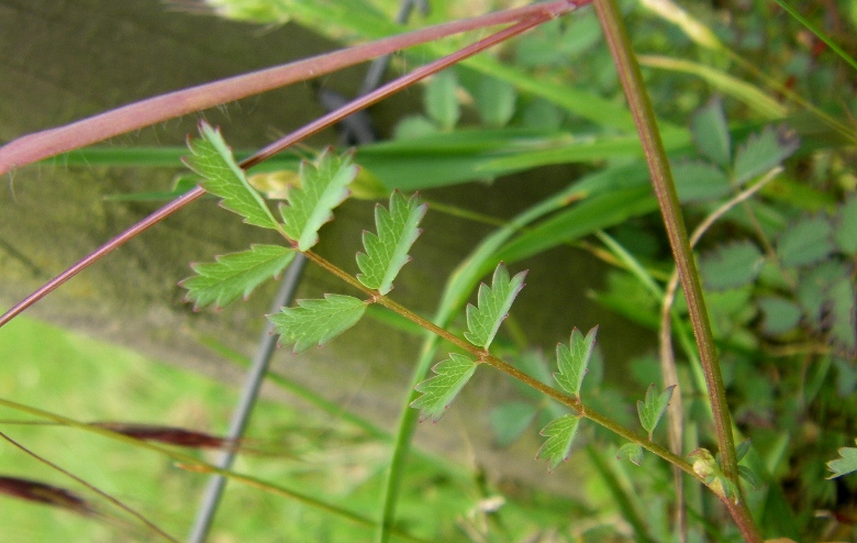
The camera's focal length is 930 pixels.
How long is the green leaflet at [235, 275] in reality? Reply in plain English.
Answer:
Roughly 1.5 centimetres at its longest.
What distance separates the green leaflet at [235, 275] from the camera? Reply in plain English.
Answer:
That's 11.9 centimetres.
